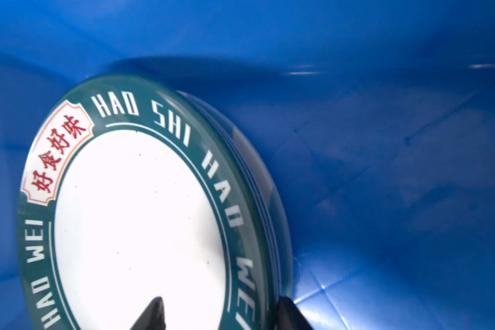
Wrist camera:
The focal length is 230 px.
(1) For the plate at x=150, y=211 to come early in a sideways sweep across the picture, which side should the sweep start on, left or right?
[A] left
[B] right
Solution: [A]
(2) To get the blue bin at x=387, y=88 out of the picture by the shortest sideways route, do I slide it left or right?
[A] right
[B] left
Solution: [A]
(3) Could the gripper sweep through the whole right half of the photo and hit the part of the plate at x=150, y=211?
[A] yes
[B] no
Solution: [B]
